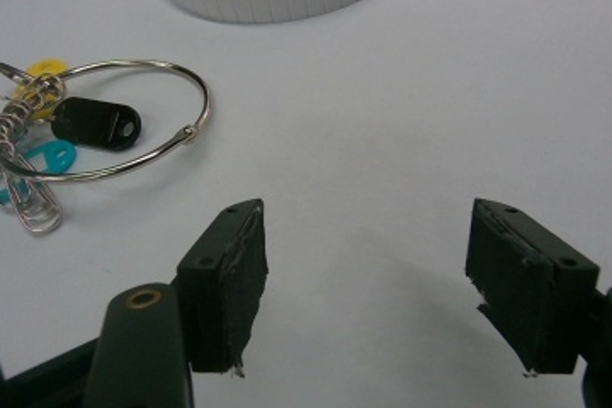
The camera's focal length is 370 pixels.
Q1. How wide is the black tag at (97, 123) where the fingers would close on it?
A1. 0.8 inches.

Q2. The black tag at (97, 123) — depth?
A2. 6.5 inches.

